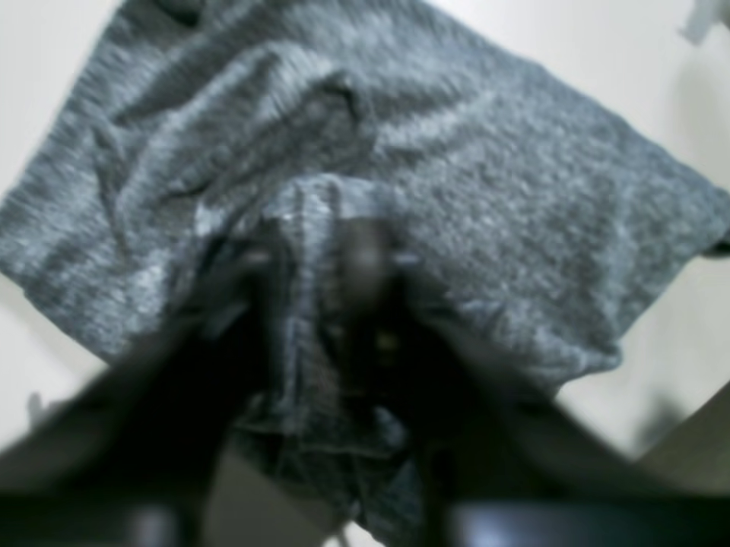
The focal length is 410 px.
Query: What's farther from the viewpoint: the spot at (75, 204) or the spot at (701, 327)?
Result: the spot at (701, 327)
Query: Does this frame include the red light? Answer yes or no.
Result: no
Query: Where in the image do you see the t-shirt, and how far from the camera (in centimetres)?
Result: (499, 174), 12.5 cm
